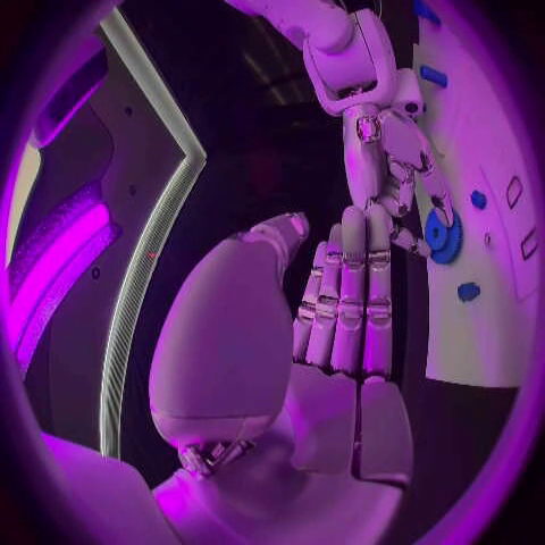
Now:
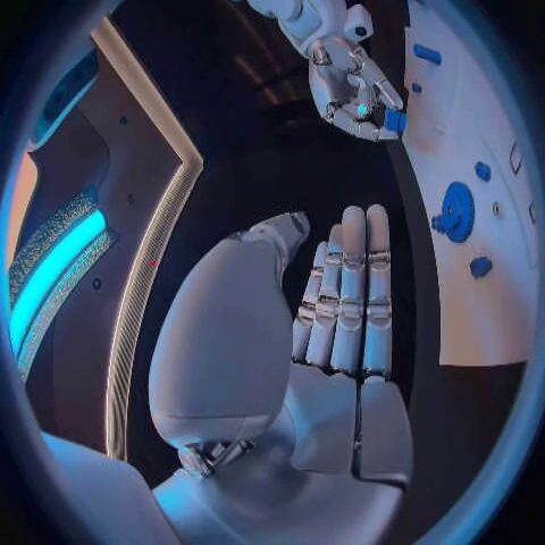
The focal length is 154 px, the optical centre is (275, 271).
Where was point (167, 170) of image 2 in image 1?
[170, 164]
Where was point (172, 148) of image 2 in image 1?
[175, 141]
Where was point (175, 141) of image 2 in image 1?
[179, 134]
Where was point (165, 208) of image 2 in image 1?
[166, 201]
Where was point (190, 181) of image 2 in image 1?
[192, 175]
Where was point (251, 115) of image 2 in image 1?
[256, 113]
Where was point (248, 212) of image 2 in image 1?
[249, 211]
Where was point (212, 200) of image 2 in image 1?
[214, 196]
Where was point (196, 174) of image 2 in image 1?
[199, 168]
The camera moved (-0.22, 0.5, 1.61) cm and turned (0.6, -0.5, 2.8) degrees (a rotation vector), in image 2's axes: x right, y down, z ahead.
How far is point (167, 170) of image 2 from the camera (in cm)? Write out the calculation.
Match in image 1: (170, 164)
Lens distortion: too large to triangulate
Depth ≈ 128.8 cm
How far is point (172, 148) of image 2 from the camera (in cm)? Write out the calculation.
Match in image 1: (175, 141)
Lens distortion: too large to triangulate
Depth ≈ 131.7 cm
